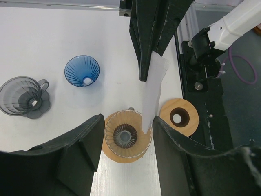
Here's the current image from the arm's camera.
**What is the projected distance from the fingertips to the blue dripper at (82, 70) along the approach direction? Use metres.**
0.287 m

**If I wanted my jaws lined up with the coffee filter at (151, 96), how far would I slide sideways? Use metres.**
right: 0.026 m

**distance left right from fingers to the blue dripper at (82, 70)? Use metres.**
left: 0.151 m

